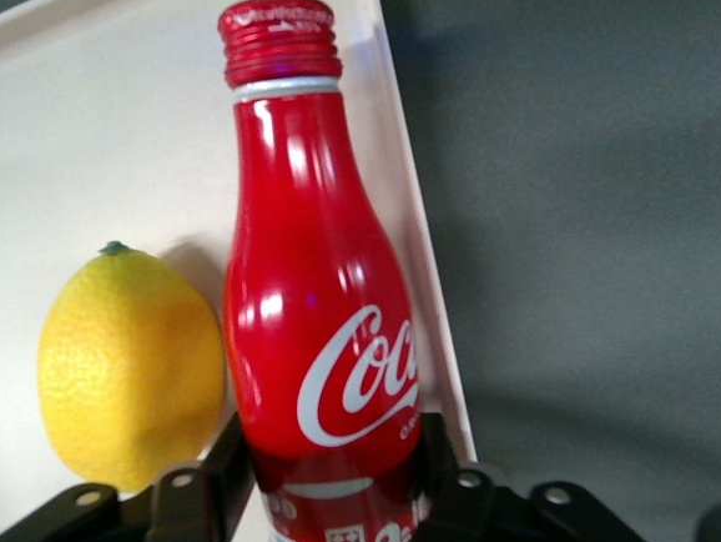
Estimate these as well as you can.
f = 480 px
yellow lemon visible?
yes
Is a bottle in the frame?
yes
